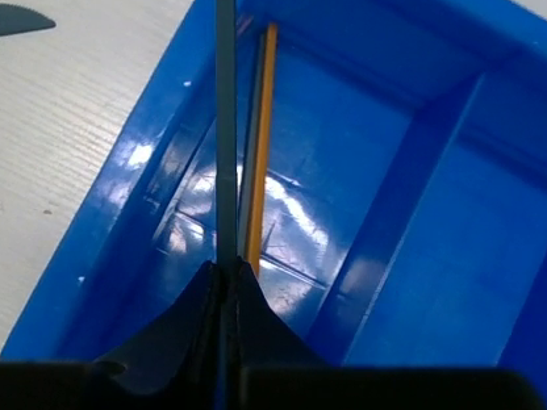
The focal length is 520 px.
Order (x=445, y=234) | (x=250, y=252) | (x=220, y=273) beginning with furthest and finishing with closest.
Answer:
1. (x=445, y=234)
2. (x=250, y=252)
3. (x=220, y=273)

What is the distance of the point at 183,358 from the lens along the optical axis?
0.079m

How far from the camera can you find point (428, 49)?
0.610 feet

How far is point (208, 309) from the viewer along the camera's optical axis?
10.4 cm

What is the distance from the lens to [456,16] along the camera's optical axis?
0.163 meters

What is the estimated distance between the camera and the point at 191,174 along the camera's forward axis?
22.1 centimetres

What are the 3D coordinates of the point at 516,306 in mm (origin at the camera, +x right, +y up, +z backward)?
(109, -46, -235)

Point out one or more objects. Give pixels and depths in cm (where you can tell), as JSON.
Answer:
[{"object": "blue tray", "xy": [459, 196], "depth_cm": 23.6}, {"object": "grey-blue utensil", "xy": [224, 91]}, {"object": "orange utensil", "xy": [261, 147], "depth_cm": 22.0}]

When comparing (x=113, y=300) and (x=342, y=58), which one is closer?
(x=113, y=300)

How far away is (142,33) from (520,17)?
0.151m

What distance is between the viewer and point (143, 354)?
3.15 inches

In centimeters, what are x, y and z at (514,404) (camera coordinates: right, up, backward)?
(1.6, -1.3, -3.4)

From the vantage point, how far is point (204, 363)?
8.0cm

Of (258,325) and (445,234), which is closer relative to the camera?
(258,325)

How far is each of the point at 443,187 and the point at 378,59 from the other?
0.067 meters

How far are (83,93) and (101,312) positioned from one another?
101 millimetres

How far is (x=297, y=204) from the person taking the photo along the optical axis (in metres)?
0.227

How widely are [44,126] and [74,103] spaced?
0.65 inches
